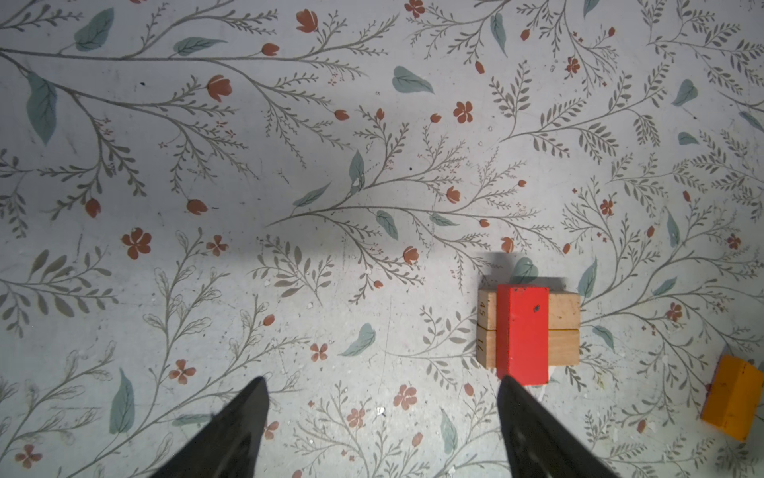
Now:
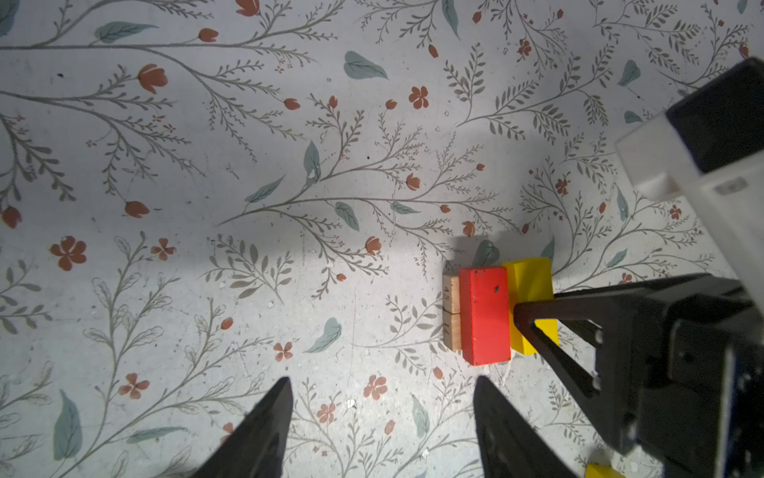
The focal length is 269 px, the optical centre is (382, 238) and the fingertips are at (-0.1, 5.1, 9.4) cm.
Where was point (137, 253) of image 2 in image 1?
[194, 247]
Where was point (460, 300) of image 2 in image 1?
[496, 317]
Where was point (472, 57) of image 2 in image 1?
[518, 74]
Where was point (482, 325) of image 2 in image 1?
[520, 344]
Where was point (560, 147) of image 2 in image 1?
[606, 166]
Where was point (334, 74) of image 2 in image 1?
[382, 88]
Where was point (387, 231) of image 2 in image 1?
[425, 242]
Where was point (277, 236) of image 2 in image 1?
[320, 240]
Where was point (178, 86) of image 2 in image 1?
[240, 95]
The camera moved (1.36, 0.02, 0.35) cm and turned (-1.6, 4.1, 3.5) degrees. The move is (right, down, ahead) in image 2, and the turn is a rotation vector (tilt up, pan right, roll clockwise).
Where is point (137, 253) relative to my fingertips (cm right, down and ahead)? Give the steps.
In image 1: (194, 247)
Lens distortion: small
Without the rotation = (194, 247) rotated by (1.6, -4.1, -3.5) degrees = (165, 252)
Disparity in x = 165 - 137 = 28 px
Pixels from centre = 165 - 382 = -217 px
Depth = (focal length × move right - pixels from centre × move ahead) / disparity = (269 × 1.36 - (-217) × 0.35) / 28 = (365.84 - (-75.95)) / 28 = 441.79 / 28 = 15.8 cm
Right of the camera = (x - centre x) × depth / focal length = (137 - 382) × 15.8 / 269 = -14.4 cm
Down from the camera = (y - centre y) × depth / focal length = (253 - 238) × 15.8 / 269 = 0.9 cm
From the fingertips = (right, down, depth) - fingertips = (-14.4, 0.9, 15.8) - (-0.1, 5.1, 9.4) = (-14.3, -4.2, 6.4) cm
Would the fingertips close on that exact spot? no
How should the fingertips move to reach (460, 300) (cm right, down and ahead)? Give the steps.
In image 1: (496, 317)
Lens distortion: small
Without the rotation = (496, 317) rotated by (1.6, -4.1, -3.5) degrees = (477, 301)
Disparity in x = 477 - 460 = 17 px
Pixels from centre = 477 - 382 = 95 px
Depth = (focal length × move right - pixels from centre × move ahead) / disparity = (269 × 1.36 - 95 × 0.35) / 17 = (365.84 - 33.25) / 17 = 332.59 / 17 = 19.6 cm
Right of the camera ≈ 5.7 cm
Down from the camera ≈ 4.2 cm
From the fingertips = (right, down, depth) - fingertips = (5.7, 4.2, 19.6) - (-0.1, 5.1, 9.4) = (5.8, -0.9, 10.2) cm
Would the fingertips close on that exact spot? no
